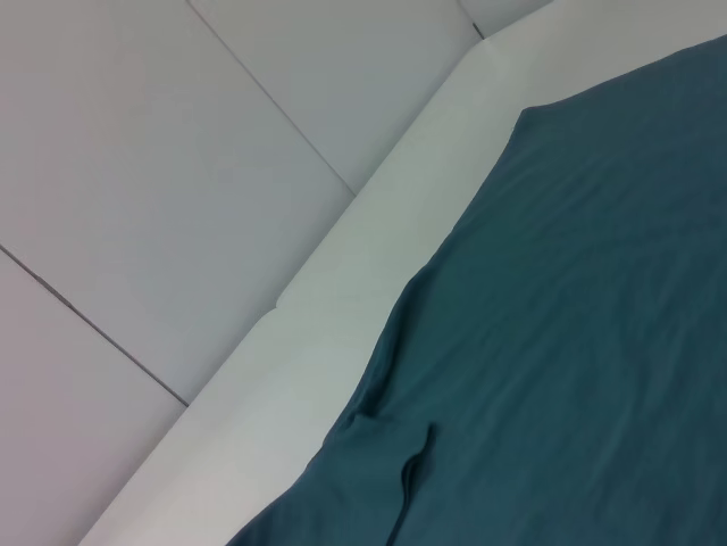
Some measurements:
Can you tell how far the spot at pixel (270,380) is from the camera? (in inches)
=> 27.9 inches
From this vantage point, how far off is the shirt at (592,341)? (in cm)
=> 41.0 centimetres
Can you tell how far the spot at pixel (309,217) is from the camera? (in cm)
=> 94.4 centimetres
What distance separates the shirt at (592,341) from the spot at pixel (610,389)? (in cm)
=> 4.5 centimetres
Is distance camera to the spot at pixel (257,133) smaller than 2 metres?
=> Yes
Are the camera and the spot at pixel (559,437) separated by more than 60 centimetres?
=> No
